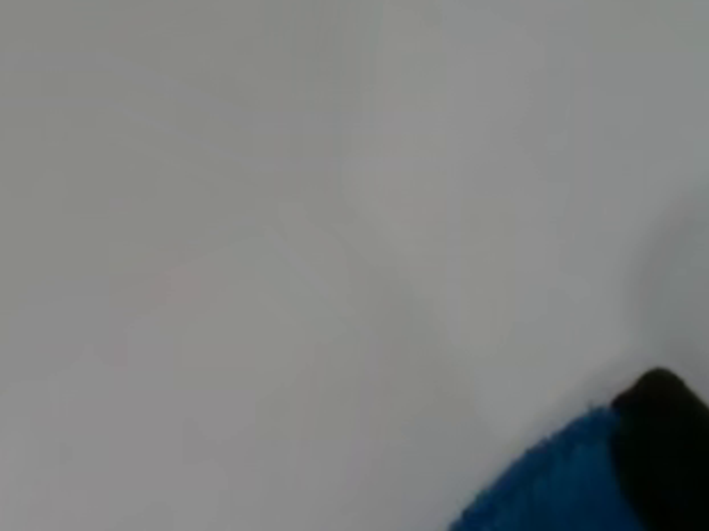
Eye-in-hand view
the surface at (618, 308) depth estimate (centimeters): 24.3
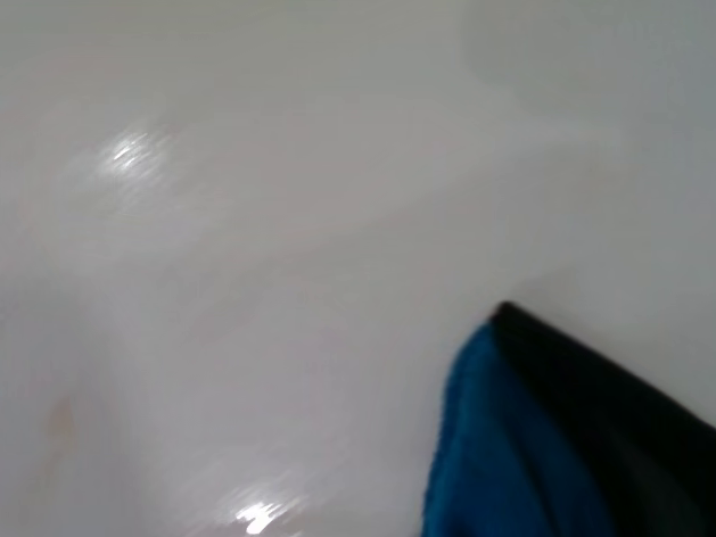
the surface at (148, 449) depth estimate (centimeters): 23.8
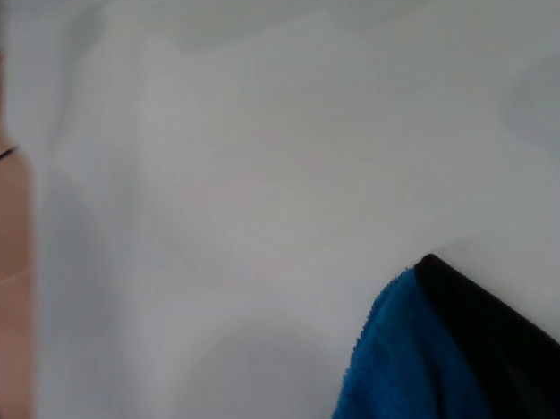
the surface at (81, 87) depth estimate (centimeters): 30.1
